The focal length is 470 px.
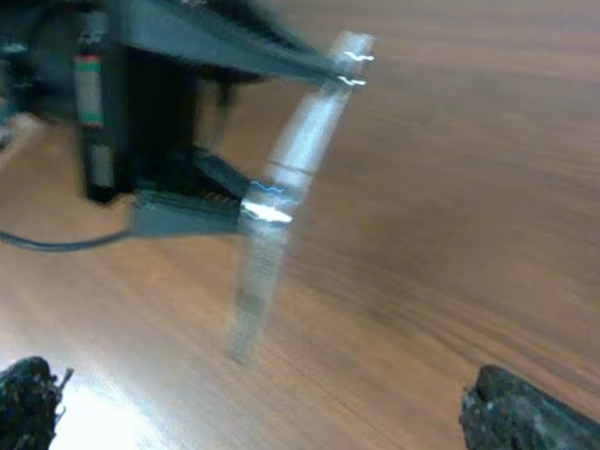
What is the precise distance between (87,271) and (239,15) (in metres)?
0.42

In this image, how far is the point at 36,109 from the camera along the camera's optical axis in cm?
20.2

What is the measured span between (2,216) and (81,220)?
0.621ft

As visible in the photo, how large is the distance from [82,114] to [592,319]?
0.31m

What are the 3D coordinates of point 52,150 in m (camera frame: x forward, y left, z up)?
(0.723, 0.401, 0.121)

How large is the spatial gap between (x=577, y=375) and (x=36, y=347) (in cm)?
47.6

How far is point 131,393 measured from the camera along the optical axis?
0.39m

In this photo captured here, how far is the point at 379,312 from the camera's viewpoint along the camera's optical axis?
1.160 ft

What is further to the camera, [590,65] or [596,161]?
[590,65]

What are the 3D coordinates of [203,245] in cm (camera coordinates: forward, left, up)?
(46.6, 9.8, -2.0)

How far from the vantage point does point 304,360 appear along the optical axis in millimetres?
354

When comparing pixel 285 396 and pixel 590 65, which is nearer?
pixel 285 396

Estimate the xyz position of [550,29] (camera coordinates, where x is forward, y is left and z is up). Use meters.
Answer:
(0.457, -0.238, 0.187)

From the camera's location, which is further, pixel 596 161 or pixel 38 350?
pixel 38 350

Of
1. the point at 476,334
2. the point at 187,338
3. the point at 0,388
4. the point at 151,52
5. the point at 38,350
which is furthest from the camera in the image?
the point at 38,350

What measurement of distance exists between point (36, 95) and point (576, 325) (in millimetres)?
327

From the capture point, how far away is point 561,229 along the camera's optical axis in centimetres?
34.0

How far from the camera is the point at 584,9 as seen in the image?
45.4 centimetres

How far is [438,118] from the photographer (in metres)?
0.45

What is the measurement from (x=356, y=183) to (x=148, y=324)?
0.768 feet

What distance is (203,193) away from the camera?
0.781ft

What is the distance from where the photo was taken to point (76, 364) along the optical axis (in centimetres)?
43.5

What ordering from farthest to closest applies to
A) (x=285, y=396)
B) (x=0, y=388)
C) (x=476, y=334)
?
(x=285, y=396), (x=476, y=334), (x=0, y=388)
